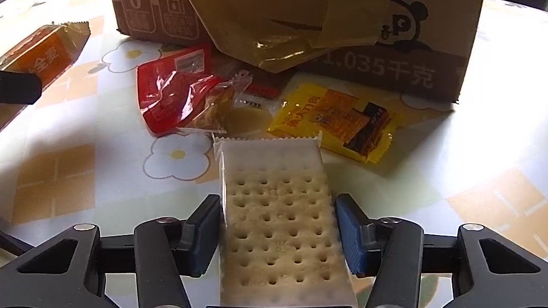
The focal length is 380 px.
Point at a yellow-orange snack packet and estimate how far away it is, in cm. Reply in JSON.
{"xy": [354, 127], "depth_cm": 19.2}
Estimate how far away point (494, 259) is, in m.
0.074
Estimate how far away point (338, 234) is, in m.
0.113
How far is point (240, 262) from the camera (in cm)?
10.6
